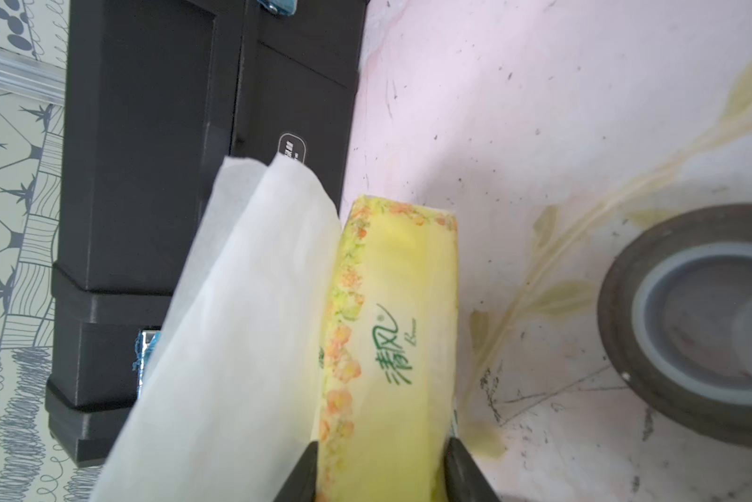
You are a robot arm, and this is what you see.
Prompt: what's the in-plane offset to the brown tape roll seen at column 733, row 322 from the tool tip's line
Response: Right: 0.106m and up: 0.034m

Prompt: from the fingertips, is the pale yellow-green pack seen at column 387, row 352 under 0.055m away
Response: Yes

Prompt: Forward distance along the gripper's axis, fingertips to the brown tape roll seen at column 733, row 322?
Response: 0.017m

